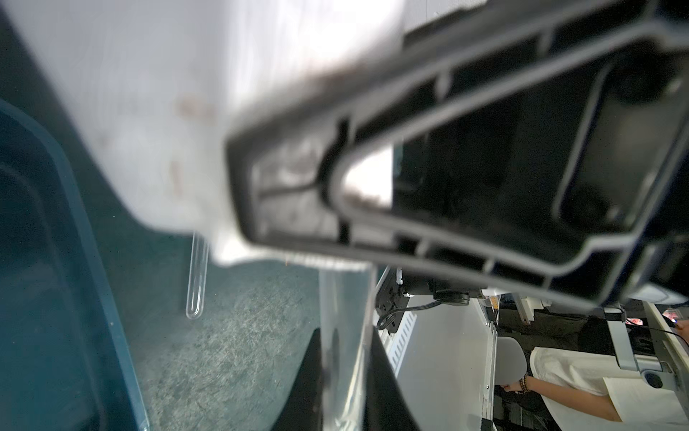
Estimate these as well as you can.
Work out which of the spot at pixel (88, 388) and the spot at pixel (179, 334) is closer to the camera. spot at pixel (88, 388)
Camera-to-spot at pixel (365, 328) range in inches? 3.1
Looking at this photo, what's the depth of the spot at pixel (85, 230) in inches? 5.4
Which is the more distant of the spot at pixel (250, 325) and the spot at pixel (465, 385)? spot at pixel (465, 385)
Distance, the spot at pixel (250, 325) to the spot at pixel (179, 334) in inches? 2.5
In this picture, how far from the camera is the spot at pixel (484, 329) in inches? 29.5
